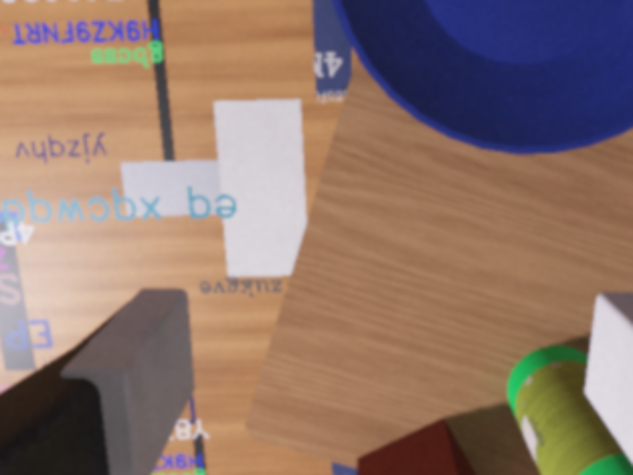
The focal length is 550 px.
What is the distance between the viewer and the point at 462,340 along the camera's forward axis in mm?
266

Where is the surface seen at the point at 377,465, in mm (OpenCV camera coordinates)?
(30, 111, 274)

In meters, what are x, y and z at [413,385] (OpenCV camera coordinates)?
(0.049, 0.073, 0.275)

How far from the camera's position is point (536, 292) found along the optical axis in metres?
0.256

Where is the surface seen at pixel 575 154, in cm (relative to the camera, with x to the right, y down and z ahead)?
(11.6, -3.7, 23.6)

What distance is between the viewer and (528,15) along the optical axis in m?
0.218

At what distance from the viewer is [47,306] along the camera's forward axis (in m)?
0.278

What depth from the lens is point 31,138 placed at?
25.5cm

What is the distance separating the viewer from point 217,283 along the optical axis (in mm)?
268

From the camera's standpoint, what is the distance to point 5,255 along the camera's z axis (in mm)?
273

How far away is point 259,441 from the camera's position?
11.44 inches

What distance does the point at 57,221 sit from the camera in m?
0.265
